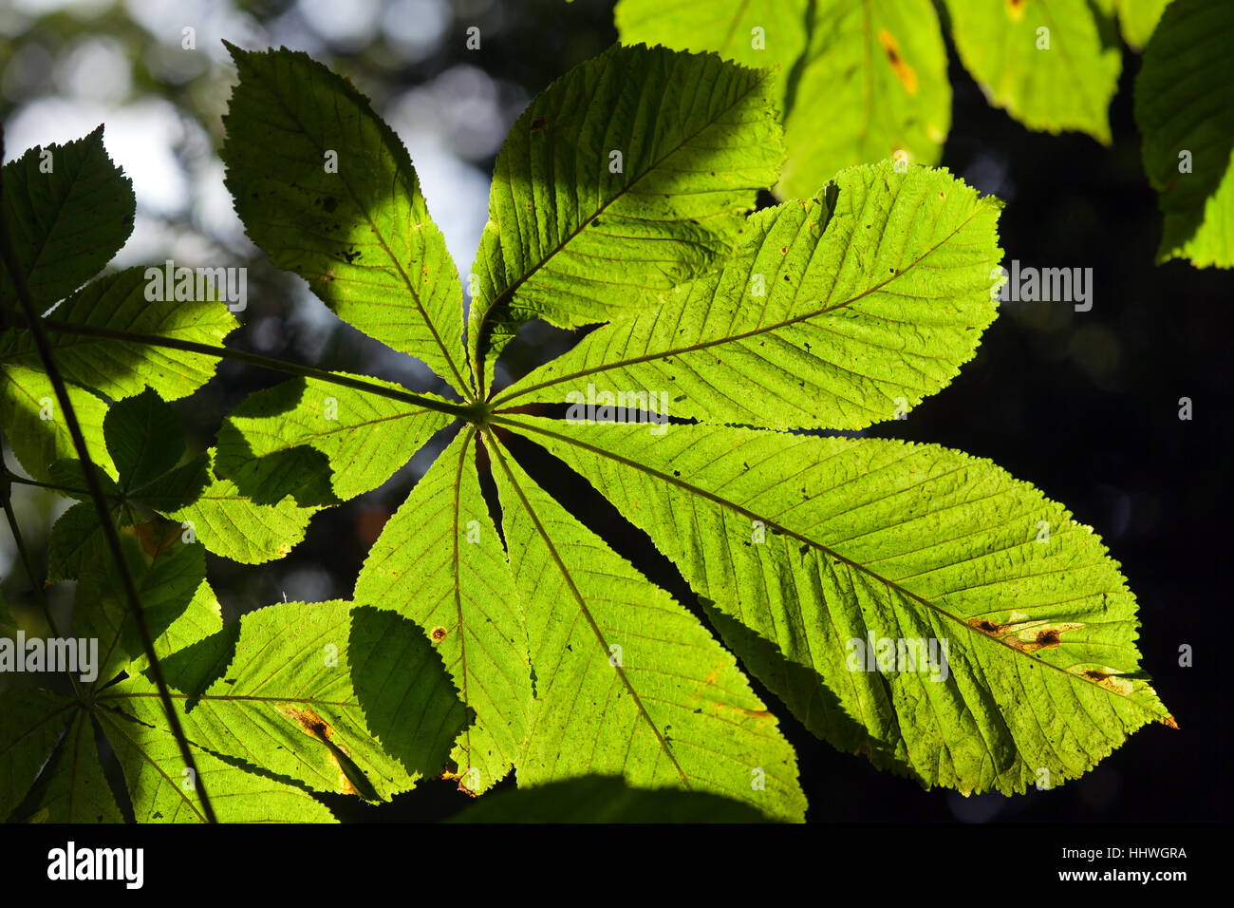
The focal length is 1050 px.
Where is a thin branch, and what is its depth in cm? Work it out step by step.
Location: (271, 364)
Edges: (23, 327), (477, 411)
Apparent size = √((477 − 23)² + (411 − 327)²) = 462 px
True size ≈ 12.4 cm
Distance from the camera = focal length × true size / apparent size = 1050 × 12.4 / 462 = 28.2 cm
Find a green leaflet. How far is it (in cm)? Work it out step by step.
Location: (891, 584)
Edges: (516, 416), (1172, 723)
Apparent size = √((1172 − 516)² + (723 − 416)²) = 724 px
True size ≈ 19.2 cm
Distance from the camera = focal length × true size / apparent size = 1050 × 19.2 / 724 = 27.8 cm
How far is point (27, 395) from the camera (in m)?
0.35
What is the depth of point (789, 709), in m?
0.28
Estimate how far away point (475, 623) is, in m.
0.30
